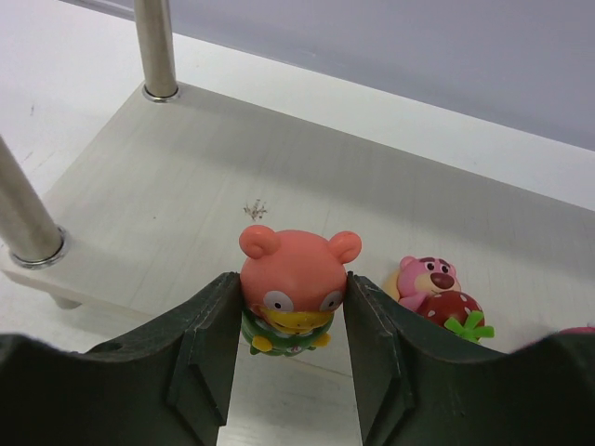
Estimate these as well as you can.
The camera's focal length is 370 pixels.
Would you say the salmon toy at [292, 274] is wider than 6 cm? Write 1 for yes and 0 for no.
0
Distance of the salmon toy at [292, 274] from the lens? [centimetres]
It's 12.5 cm away.
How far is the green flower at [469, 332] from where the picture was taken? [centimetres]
It's about 17.0 cm away.
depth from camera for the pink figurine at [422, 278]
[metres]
That's 0.203 m.
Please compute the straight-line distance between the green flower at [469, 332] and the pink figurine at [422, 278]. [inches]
About 1.6 in apart.
